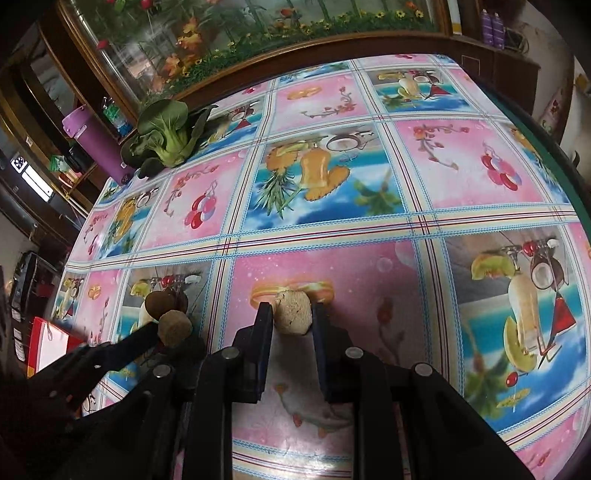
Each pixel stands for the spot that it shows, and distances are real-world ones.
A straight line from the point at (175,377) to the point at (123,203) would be 38.7 cm long.
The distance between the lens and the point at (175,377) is 6.2 cm.
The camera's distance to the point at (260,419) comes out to 10.0 cm.
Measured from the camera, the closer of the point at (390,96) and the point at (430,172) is the point at (430,172).
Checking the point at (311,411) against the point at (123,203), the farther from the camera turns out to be the point at (123,203).
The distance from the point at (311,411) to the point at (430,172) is 18.6 cm.
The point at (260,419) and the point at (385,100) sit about 33.4 cm from each other.
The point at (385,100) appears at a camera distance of 23.4 cm.
